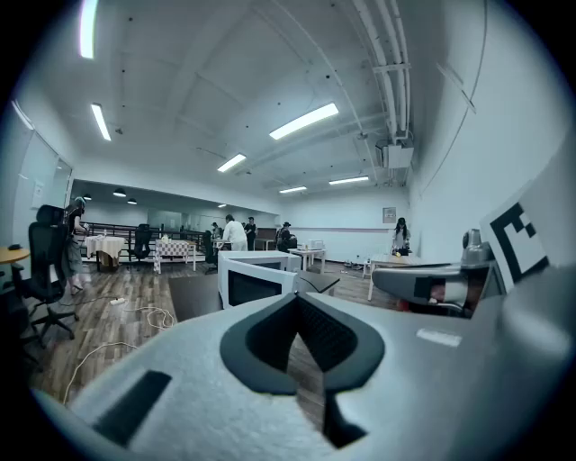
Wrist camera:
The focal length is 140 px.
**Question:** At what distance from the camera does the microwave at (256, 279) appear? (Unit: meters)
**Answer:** 0.496 m

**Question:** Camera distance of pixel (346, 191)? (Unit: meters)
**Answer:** 5.112 m

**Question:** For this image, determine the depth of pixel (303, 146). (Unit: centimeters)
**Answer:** 316.2 cm

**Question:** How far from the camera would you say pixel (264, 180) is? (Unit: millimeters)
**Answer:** 5348 mm

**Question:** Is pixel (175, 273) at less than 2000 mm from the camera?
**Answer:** no

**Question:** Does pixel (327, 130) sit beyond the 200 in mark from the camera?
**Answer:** no

